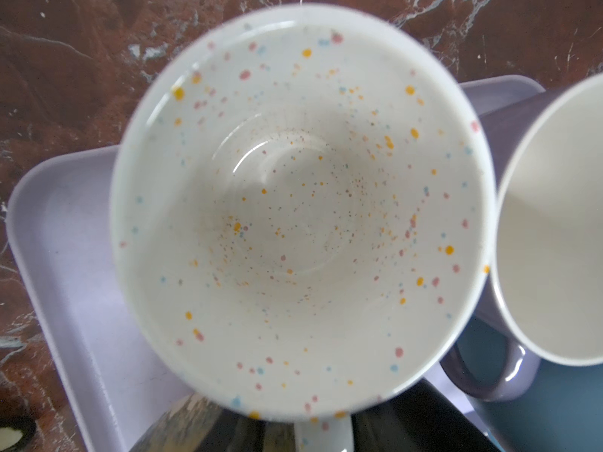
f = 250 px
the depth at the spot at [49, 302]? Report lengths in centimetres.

Depth: 13.5 centimetres.

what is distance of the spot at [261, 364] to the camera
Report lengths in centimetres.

Around 7.1 centimetres.

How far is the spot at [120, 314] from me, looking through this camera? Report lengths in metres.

About 0.147 metres from the camera.

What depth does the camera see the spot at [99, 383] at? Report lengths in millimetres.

Approximately 150 millimetres.

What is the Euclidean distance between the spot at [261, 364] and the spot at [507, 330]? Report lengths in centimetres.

It's about 7.8 centimetres.

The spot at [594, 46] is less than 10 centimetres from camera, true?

no

